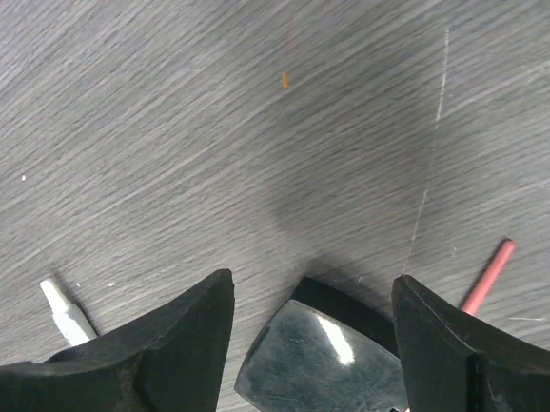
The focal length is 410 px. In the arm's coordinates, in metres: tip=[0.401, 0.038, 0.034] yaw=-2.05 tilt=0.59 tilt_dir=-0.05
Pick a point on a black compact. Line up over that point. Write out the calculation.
Black compact: at (320, 376)
Spot straight below the gripper: (326, 260)
Error right in the picture ≈ 0.002 m
Error up in the picture ≈ -0.044 m
Picture right, in the arm's axes = (cos(yaw), sin(yaw)) = (cos(-2.05), sin(-2.05)) = (-0.461, -0.887)
Picture up, in the arm's axes = (-sin(yaw), cos(yaw)) = (0.887, -0.461)
Move = error right × picture right + error up × picture up = 0.002 × (-0.461, -0.887) + (-0.044) × (0.887, -0.461) = (-0.040, 0.019) m
Goal = tip + move = (0.401, 0.038) + (-0.040, 0.019) = (0.361, 0.057) m
Length of the move = √((-0.040)² + 0.019²) = 0.044 m
Lined up before the move (within 0.02 m)? 0.044 ≥ 0.02, so no
